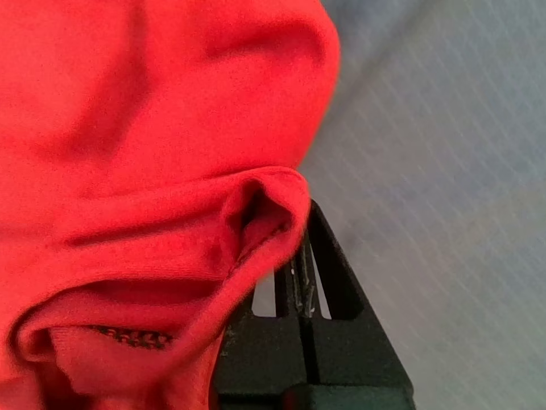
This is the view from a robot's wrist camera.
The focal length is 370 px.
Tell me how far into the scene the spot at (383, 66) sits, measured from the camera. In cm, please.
The z-distance from the camera to the spot at (383, 66) is 14.1 centimeters.
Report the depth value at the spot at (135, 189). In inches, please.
The spot at (135, 189) has a depth from the camera of 5.0 inches.
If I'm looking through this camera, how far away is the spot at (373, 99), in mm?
The spot at (373, 99) has a depth from the camera of 142 millimeters.
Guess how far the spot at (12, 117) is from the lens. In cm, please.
The distance from the camera to the spot at (12, 117) is 11.8 centimeters.
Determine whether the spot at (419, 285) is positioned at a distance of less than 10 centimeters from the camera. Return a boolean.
false
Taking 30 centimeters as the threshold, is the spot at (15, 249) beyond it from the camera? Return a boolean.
false
